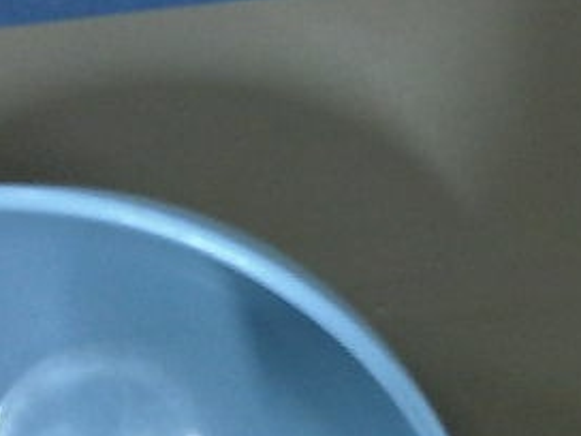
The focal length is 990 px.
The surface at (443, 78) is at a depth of 175 mm.
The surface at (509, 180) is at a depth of 179 mm.
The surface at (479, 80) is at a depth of 175 mm.
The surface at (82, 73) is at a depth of 181 mm.
